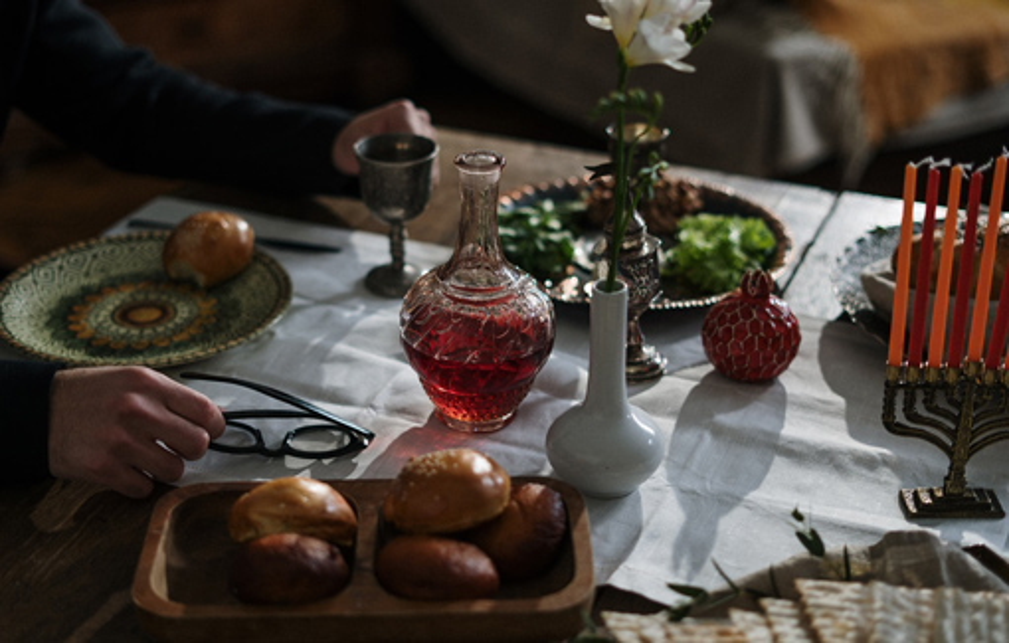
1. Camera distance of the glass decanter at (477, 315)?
1.24 metres.
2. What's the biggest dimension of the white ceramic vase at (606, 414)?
0.16 metres.
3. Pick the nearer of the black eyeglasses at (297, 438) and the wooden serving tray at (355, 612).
The wooden serving tray.
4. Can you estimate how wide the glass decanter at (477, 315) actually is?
0.12 metres.
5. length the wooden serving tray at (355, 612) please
0.30 metres.
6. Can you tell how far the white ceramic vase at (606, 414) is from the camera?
1.18 metres.
